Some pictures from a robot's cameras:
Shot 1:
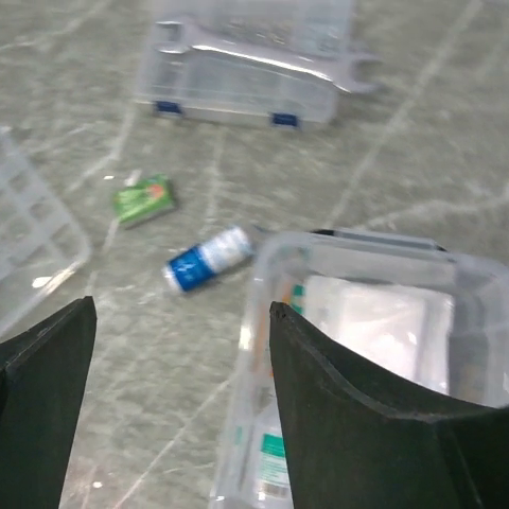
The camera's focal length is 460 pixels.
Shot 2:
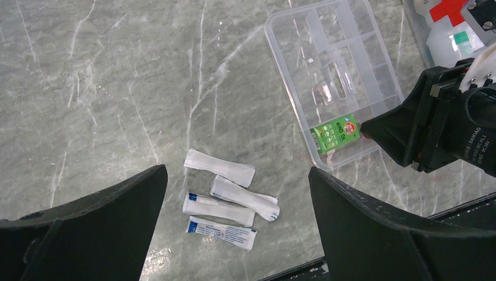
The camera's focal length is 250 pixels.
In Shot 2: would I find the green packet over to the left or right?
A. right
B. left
A. right
